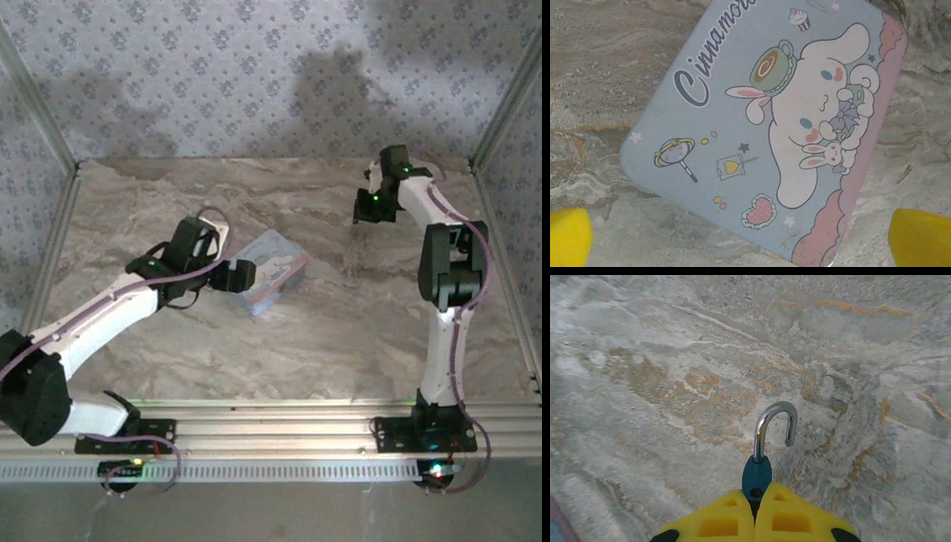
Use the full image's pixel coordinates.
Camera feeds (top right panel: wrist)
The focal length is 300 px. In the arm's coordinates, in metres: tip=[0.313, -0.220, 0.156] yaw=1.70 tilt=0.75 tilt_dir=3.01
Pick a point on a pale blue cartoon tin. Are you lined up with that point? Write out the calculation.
Pale blue cartoon tin: at (769, 120)
Where the gripper would land if it went straight down: (710, 214)
Error right in the image ≈ 0.032 m
Error up in the image ≈ 0.050 m
Image right, in the arm's axes = (cos(yaw), sin(yaw)) = (cos(1.70), sin(1.70)) = (-0.129, 0.992)
Image up, in the arm's axes = (-sin(yaw), cos(yaw)) = (-0.992, -0.129)
Move = error right * image right + error up * image up = 0.032 * (-0.129, 0.992) + 0.050 * (-0.992, -0.129) = (-0.054, 0.025) m
Goal = tip + move = (0.313, -0.220) + (-0.054, 0.025) = (0.259, -0.195) m
Distance to move = sqrt((-0.054)^2 + 0.025^2) = 0.060 m
Lined up (within 0.02 m)? 0.060 >= 0.02, so no
